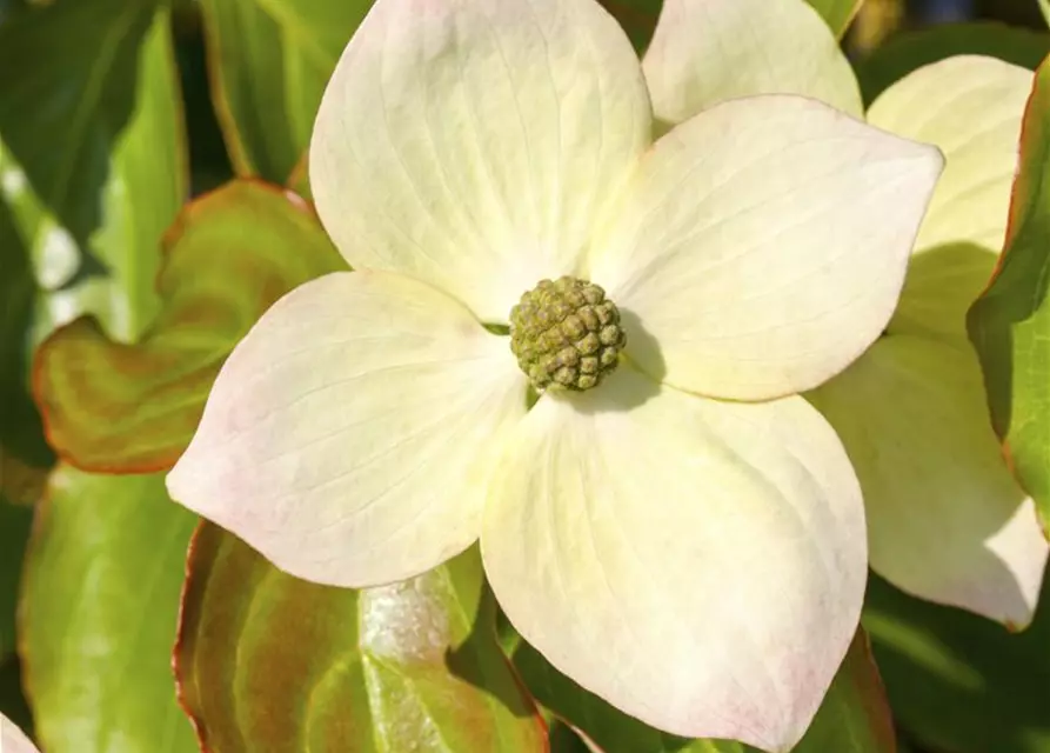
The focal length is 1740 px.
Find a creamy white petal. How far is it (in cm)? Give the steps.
Pixel: (355, 431)
Opposite edges: (218, 522), (503, 339)
Apparent span = sqrt((503 - 218)^2 + (522 - 339)^2) = 339 px
Actual span ≈ 2.7 cm
Depth = focal length * actual span / apparent span = 1740 * 2.7 / 339 = 13.9 cm
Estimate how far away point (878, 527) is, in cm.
15.5
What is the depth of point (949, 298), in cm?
15.4
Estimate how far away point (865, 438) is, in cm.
15.6
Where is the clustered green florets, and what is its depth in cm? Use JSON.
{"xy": [566, 334], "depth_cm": 14.0}
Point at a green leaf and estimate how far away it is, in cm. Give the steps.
Pixel: (185, 333)
Opposite edges: (62, 455), (300, 199)
Apparent span = sqrt((300 - 62)^2 + (455 - 199)^2) = 350 px
Actual span ≈ 3.4 cm
Depth = focal length * actual span / apparent span = 1740 * 3.4 / 350 = 16.9 cm
